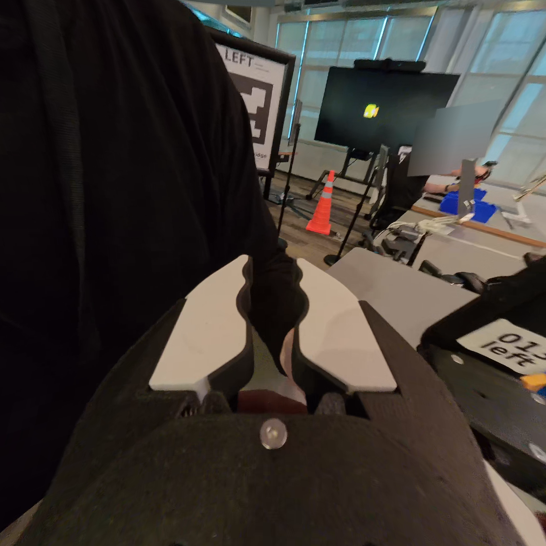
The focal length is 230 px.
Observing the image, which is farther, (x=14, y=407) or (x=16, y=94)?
(x=14, y=407)

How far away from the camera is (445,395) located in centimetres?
6.2

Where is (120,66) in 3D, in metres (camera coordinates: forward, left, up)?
(0.175, 0.117, 0.158)

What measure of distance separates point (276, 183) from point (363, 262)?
4541 mm

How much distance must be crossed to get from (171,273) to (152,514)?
21.6 cm

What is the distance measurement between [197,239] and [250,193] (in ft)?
0.31

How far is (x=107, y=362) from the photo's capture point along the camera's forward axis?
0.650 feet

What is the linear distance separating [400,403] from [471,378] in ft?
0.30

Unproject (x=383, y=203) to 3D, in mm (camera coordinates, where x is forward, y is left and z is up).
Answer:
(2079, -1002, 631)

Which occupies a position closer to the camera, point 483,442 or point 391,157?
point 483,442

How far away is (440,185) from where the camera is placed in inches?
84.39

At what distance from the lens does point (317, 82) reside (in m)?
4.71

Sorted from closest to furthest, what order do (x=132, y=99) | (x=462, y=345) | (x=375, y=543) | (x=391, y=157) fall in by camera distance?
(x=375, y=543) → (x=462, y=345) → (x=132, y=99) → (x=391, y=157)

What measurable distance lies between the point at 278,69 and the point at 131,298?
714 millimetres

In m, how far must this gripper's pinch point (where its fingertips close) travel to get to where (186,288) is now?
0.15

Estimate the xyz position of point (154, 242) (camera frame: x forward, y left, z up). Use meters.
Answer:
(0.214, 0.111, 0.029)

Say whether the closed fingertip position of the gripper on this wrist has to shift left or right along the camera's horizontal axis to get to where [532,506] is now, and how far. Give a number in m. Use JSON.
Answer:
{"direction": "right", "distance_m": 0.130}

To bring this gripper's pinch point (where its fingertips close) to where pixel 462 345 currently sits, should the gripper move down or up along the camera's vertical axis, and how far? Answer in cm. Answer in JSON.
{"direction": "down", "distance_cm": 4.9}

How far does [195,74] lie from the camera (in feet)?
0.73

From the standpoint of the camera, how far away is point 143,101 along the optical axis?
0.19 metres

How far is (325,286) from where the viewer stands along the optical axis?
0.10 metres

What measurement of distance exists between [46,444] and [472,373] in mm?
290

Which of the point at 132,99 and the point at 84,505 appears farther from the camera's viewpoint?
the point at 132,99

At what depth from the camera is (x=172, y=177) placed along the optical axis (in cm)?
21.5

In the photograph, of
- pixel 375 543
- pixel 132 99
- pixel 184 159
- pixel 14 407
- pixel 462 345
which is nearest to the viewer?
pixel 375 543

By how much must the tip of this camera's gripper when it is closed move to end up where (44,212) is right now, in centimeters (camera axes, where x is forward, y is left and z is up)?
(0.2, 14.7, 3.2)

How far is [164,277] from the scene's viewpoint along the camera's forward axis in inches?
9.01
